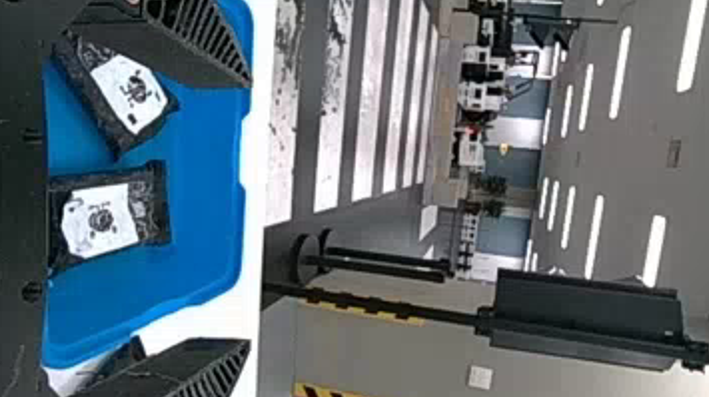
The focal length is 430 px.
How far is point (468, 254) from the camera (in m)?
10.657
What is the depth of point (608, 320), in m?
1.674
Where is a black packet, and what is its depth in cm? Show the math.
Location: (108, 204)
Opposite edges: (100, 174), (114, 253)
Apparent size = sqrt((114 - 100)^2 + (253 - 174)^2) = 80 px
Real size: about 6.8 cm
Distance from the camera = focal length * real size / apparent size = 430 * 6.8 / 80 = 36.5 cm
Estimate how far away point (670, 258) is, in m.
3.774
